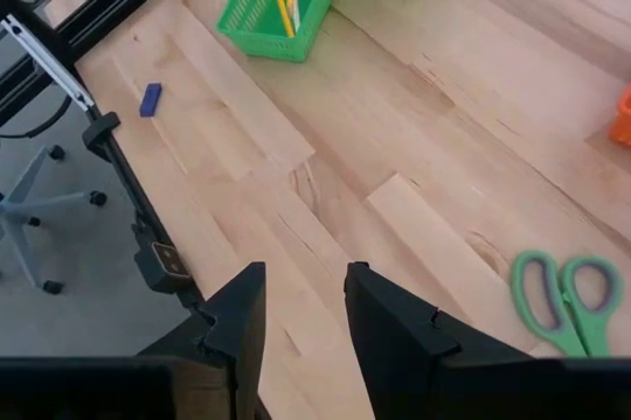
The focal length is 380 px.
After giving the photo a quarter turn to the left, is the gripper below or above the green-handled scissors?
Below.

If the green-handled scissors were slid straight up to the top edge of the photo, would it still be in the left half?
No.

